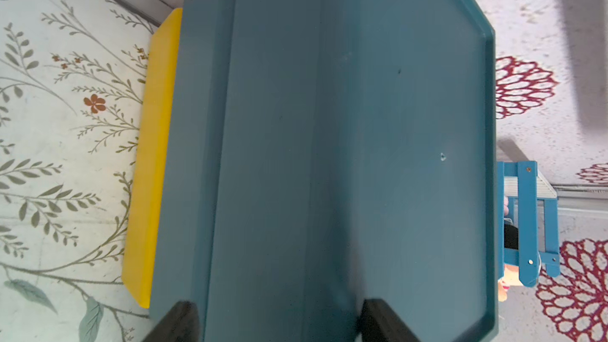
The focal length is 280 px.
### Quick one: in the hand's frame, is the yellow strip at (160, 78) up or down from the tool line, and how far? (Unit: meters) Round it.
up 0.04 meters

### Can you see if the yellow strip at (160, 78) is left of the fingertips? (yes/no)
yes

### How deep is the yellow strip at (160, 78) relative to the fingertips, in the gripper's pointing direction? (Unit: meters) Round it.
0.15 meters

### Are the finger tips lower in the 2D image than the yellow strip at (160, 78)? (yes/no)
yes

